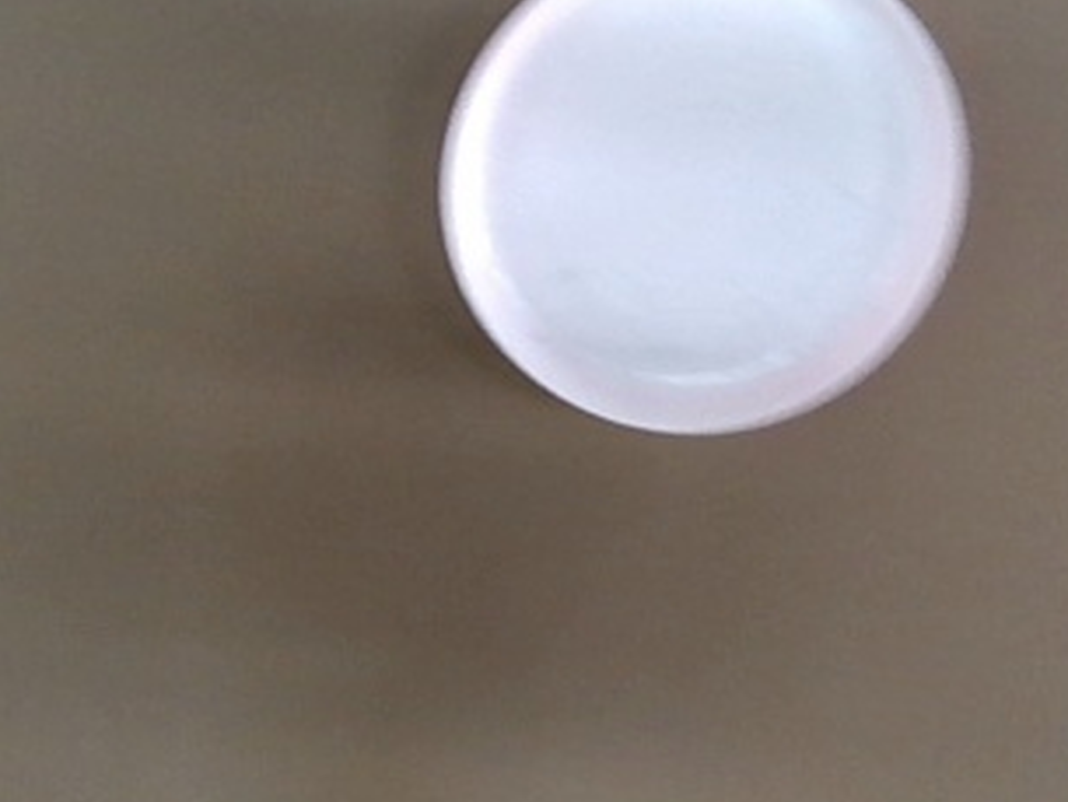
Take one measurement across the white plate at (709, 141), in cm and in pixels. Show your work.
Actual size ≈ 18.8 cm
Edge pixels: (442, 180), (964, 180)
Size in pixels = 964 − 442 = 522 px
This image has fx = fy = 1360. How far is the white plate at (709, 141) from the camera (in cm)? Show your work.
Depth = focal length × actual size / size in pixels = 1360 × 18.8 / 522 = 49.0 cm
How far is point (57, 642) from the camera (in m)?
0.56
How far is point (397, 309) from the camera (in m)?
0.51
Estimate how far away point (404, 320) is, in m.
0.51
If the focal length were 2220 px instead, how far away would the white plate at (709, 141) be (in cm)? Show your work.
Depth = focal length × actual size / size in pixels = 2220 × 18.8 / 522 = 80.0 cm
